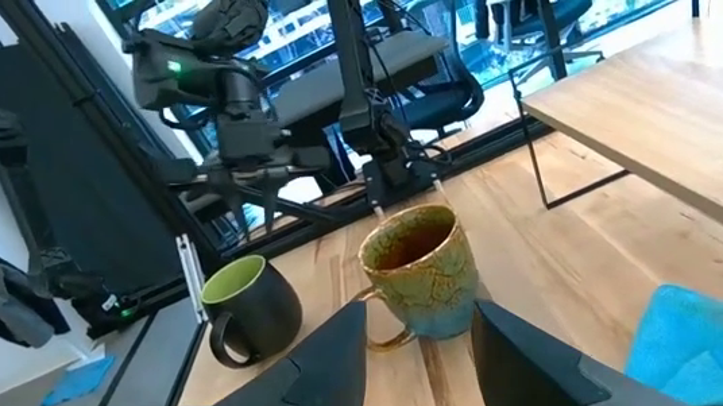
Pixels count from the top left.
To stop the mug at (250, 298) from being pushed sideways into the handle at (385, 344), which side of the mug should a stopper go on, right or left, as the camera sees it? right
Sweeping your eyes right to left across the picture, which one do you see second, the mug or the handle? the mug
